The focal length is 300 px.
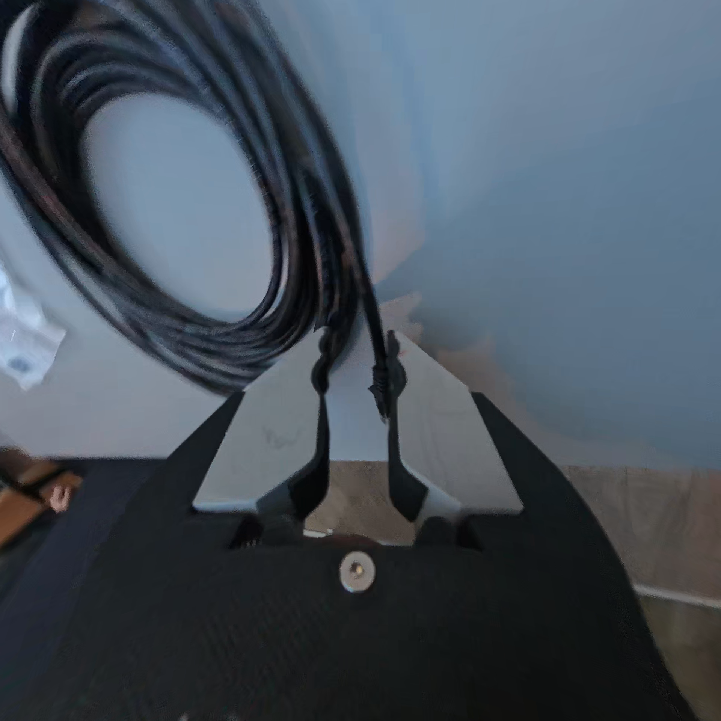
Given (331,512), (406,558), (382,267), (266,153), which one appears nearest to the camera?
(406,558)

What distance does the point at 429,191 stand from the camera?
0.12 meters

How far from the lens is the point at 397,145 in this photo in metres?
0.12

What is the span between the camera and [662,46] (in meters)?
0.08

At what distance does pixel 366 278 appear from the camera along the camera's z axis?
5.17 inches

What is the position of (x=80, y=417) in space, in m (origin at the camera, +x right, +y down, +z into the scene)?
(-0.385, 0.078, 0.416)

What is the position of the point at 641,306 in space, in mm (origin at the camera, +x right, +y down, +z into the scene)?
(110, -21, 119)

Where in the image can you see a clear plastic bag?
(23, 343)

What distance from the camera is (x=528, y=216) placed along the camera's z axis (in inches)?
4.52

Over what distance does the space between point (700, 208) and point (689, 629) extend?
95.49 inches

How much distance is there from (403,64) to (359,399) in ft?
0.54

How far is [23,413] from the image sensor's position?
0.49m

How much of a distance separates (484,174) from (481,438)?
3.77 inches

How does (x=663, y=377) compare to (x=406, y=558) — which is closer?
(x=406, y=558)

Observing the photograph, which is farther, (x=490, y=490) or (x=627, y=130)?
(x=627, y=130)

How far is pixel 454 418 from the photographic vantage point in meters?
0.08

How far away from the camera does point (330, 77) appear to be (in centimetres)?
11.0

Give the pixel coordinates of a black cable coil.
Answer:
(312, 234)

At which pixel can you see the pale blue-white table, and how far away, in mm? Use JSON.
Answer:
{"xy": [546, 195], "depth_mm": 109}

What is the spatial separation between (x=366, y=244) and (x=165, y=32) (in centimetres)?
9.8
